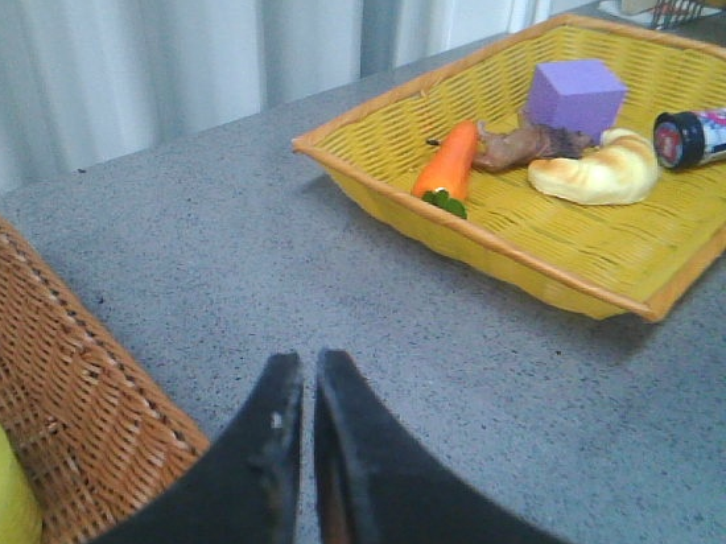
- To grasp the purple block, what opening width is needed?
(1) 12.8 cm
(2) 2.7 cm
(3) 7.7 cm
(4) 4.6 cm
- 3
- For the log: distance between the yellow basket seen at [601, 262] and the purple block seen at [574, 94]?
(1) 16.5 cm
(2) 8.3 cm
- 1
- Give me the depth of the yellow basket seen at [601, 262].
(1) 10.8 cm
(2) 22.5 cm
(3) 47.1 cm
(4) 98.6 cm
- 3
